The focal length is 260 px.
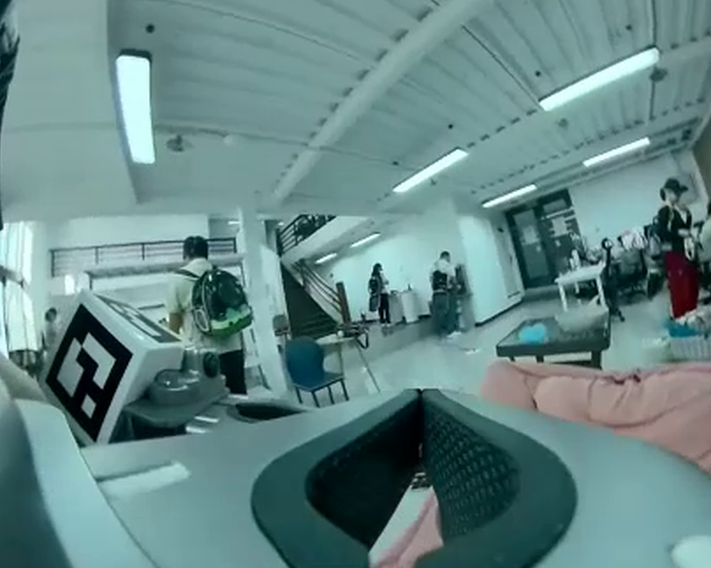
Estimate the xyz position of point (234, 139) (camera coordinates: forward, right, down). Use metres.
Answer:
(2.140, -1.110, -1.225)

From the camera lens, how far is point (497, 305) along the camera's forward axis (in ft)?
15.69

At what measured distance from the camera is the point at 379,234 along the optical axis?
5.64 m

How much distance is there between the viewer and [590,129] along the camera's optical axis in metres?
2.68

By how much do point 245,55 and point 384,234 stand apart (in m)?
4.38

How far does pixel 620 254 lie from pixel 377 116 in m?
4.52

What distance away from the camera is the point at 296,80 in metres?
1.88

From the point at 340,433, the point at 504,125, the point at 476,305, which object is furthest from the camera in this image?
the point at 476,305

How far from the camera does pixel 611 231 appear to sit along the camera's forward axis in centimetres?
349.5

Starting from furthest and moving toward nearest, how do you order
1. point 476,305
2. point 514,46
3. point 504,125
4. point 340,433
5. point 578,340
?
1. point 476,305
2. point 504,125
3. point 514,46
4. point 578,340
5. point 340,433

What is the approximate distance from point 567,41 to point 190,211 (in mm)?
4779

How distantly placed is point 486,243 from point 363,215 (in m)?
2.52

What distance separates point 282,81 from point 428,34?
1223 millimetres

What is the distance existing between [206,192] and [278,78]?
226.5 cm

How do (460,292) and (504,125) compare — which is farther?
(460,292)

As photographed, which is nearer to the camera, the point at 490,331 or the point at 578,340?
the point at 578,340

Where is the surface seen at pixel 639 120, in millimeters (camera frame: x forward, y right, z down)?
(2236, 4436, -2642)

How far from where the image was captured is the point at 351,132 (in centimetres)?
276.3

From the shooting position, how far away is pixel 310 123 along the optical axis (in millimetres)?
2511

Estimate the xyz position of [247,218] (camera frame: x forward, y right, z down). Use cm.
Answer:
(382.0, -159.7, -91.4)

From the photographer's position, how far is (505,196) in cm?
436.9

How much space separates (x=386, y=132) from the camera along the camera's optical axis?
2839mm
